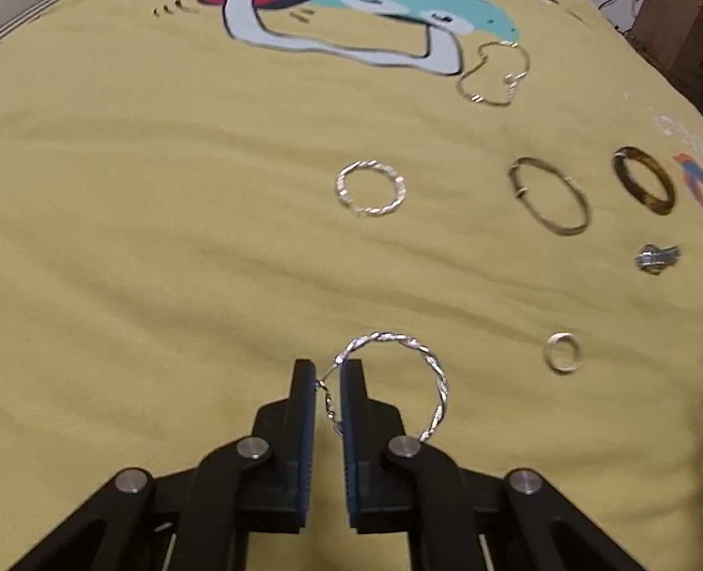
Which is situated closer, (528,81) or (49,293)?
(49,293)

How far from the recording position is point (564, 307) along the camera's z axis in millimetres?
197

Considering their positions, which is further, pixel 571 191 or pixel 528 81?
pixel 528 81

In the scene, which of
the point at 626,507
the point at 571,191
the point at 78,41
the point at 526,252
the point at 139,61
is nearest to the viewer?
the point at 626,507

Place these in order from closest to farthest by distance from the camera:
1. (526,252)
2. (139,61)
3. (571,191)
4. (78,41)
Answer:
(526,252) → (571,191) → (139,61) → (78,41)

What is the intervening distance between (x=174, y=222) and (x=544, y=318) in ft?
0.660

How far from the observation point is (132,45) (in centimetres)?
29.5

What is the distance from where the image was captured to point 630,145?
0.311m

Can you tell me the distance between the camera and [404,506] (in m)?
0.065

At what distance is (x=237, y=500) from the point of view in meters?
0.060

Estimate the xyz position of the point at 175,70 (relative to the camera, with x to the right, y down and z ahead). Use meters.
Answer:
(-0.145, -0.178, 0.268)

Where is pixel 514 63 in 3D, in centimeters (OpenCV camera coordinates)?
(17.9, -23.5, 34.9)

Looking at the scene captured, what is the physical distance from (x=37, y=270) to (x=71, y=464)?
0.106 metres

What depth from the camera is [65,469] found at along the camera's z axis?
0.120 m

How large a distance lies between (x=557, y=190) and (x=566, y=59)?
0.337 meters

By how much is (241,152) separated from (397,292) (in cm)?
12.6

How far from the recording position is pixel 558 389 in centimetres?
17.2

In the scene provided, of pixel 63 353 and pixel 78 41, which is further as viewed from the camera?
pixel 78 41

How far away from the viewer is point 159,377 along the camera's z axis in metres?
0.150

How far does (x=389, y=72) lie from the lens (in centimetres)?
29.1

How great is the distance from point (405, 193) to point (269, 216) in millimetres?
79

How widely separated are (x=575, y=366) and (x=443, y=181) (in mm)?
133

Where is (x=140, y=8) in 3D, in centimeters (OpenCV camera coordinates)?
(-26.5, -35.3, 35.6)
